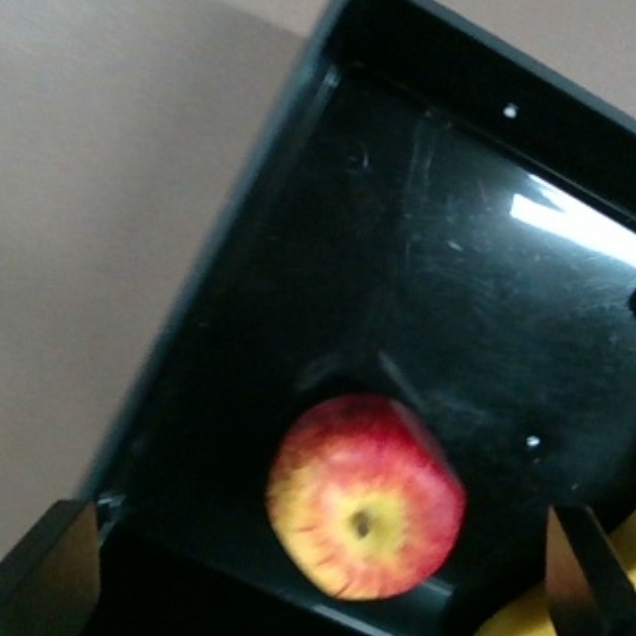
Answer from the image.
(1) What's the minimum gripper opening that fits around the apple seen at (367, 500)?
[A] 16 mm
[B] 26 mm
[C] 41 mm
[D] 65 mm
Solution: D
